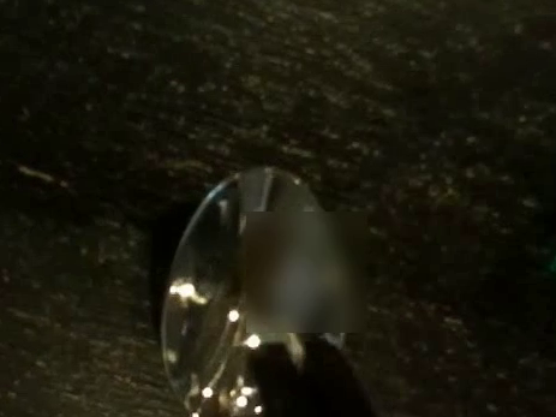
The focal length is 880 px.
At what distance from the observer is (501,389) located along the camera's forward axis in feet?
0.76

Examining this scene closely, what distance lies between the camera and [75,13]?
0.19 metres

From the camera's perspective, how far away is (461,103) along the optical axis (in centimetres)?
21.8

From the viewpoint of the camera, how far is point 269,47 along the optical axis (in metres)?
0.20

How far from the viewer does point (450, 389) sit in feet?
0.74

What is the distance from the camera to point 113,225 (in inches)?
7.88

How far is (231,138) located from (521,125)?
7.0cm

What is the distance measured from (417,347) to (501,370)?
0.02m

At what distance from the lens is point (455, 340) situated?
0.23 meters

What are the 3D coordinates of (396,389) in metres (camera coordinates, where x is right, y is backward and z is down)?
(0.029, -0.223, 0.045)

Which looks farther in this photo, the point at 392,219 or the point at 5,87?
the point at 392,219

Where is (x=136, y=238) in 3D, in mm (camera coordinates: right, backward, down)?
(-33, -202, 7)

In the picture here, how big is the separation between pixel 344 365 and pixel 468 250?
0.247ft

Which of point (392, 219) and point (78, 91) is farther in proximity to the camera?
point (392, 219)

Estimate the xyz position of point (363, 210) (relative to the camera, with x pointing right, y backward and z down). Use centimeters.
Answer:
(1.9, -21.5, 0.1)

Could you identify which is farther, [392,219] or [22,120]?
[392,219]

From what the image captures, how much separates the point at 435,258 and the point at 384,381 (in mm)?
33

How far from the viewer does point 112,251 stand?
201mm

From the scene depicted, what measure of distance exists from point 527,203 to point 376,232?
38 millimetres

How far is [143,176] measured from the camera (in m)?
0.20
